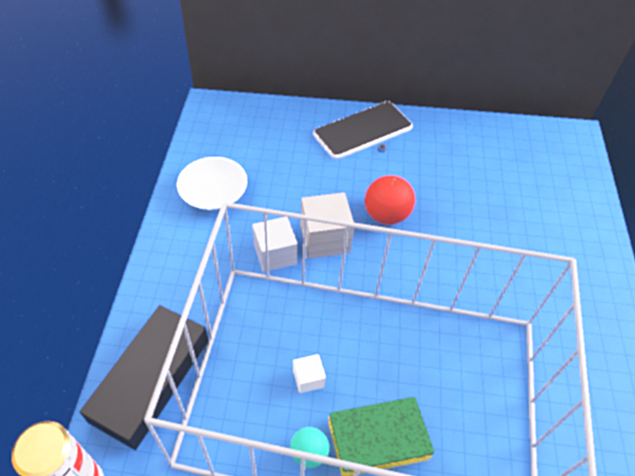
Along the viewing direction, how far away is the can at (x=58, y=465)?
(a) 906 mm
(b) 504 mm
(c) 1630 mm
(d) 280 mm
b
Estimate depth: the box at (x=141, y=375).
(a) 659 mm
(b) 429 mm
a
What depth would a depth sensor at the camera report for the cube at (x=309, y=374)?
(a) 1868 mm
(b) 679 mm
(c) 1126 mm
b
I'd like to know the distance between the cube at (x=309, y=374) and the point at (x=37, y=468).
(a) 169 mm
(b) 306 mm
(c) 554 mm
(d) 1004 mm
b
what is distance between the can at (x=58, y=465) and the box at (x=141, y=375)
(a) 81 mm
(b) 334 mm
(c) 165 mm
c
What's the as-the-crow-flies distance from the point at (x=534, y=469) to the point at (x=534, y=43)?
(a) 659 mm
(b) 995 mm
a
Give the 3D distance separating the point at (x=43, y=448) and the point at (x=450, y=114).
(a) 178 mm
(b) 805 mm
(c) 379 mm
(d) 1709 mm
b
